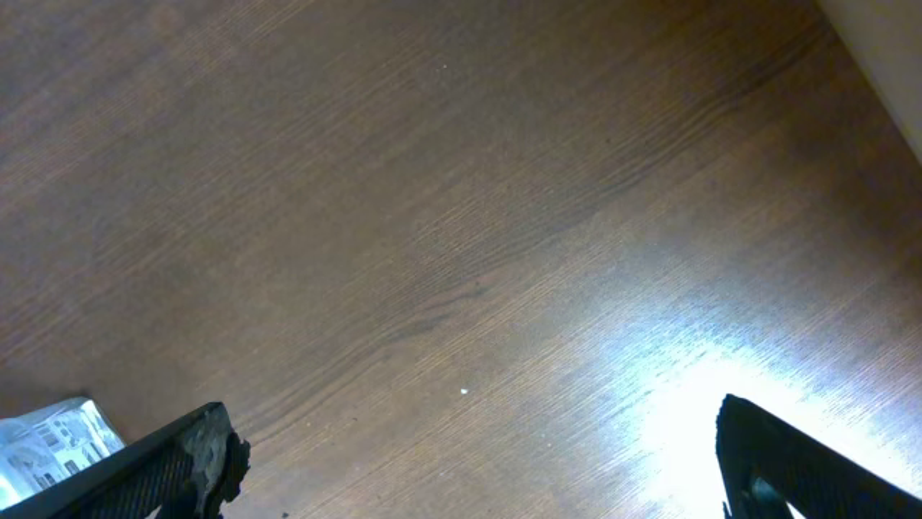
Q: Is the crumpled white scrap @ [52, 441] positioned less than 0.7 metres from the arm's fingertips? Return a boolean.
A: True
